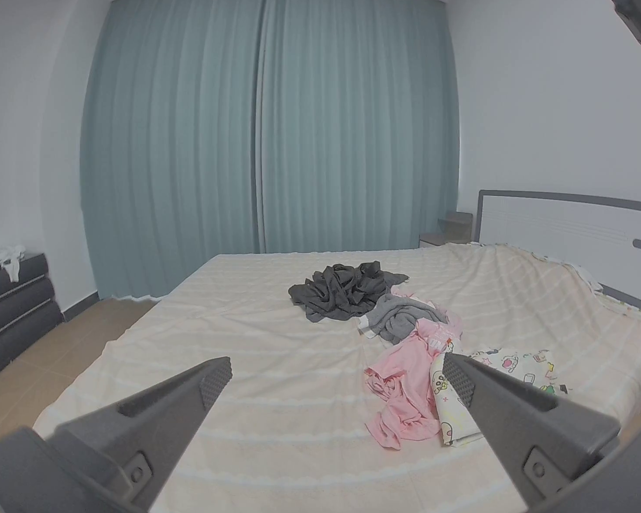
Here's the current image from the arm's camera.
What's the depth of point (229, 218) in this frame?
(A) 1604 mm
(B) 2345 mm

A

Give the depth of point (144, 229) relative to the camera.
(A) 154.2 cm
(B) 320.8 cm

A

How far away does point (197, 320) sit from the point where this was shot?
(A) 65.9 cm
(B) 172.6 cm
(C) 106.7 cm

A

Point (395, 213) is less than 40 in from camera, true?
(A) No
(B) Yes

A

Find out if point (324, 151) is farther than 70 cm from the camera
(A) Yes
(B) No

A

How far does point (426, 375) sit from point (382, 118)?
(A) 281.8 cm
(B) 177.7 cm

B

